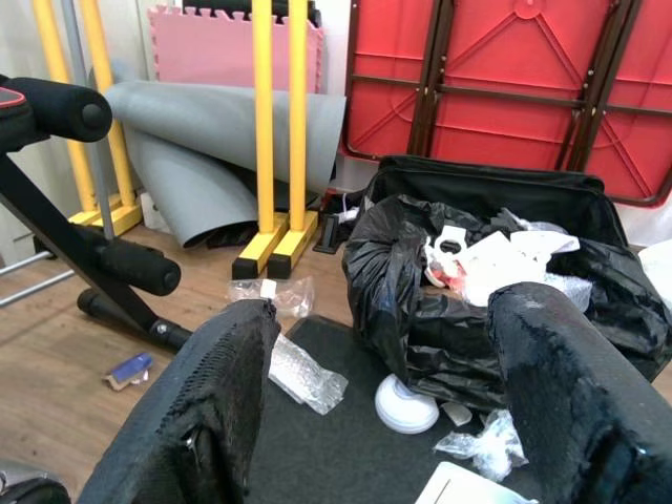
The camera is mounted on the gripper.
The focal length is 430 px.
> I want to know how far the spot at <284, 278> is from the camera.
I'd say 106.6 cm.
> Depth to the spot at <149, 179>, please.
I'd estimate 111.8 cm.
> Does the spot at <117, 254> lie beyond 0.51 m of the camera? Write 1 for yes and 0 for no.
1
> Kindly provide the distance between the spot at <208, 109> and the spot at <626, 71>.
Approximately 100.3 cm.
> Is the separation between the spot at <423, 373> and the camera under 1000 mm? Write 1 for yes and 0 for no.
1
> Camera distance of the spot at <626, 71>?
It's about 99.3 cm away.
